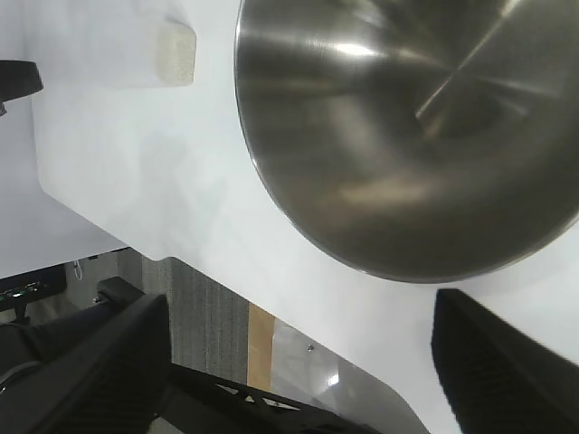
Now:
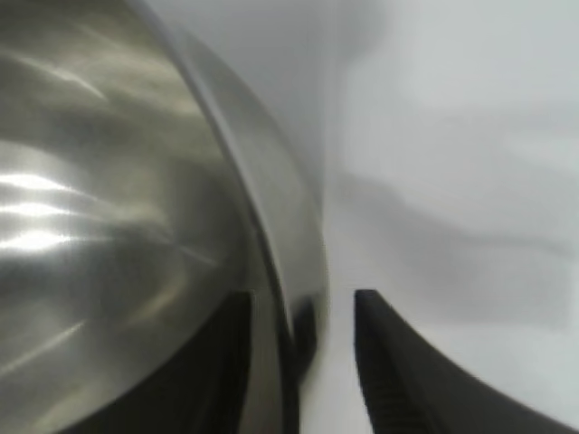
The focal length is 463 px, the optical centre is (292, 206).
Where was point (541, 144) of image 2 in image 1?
out of view
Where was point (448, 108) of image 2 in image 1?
out of view
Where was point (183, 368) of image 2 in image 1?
on the gripper
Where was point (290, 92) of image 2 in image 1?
out of view
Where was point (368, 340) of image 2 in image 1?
on the gripper
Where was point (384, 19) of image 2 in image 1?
out of view
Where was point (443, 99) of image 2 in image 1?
out of view
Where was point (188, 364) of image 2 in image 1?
on the gripper
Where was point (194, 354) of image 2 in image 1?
on the gripper
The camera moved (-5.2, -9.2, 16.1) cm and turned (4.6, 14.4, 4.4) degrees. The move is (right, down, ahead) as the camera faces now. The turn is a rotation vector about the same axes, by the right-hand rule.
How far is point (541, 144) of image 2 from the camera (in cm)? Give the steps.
Match in image 1: out of view, so can't triangulate
Estimated depth ≈ 12.6 cm
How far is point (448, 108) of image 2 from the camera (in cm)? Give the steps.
Match in image 1: out of view, so can't triangulate
Estimated depth ≈ 13.6 cm
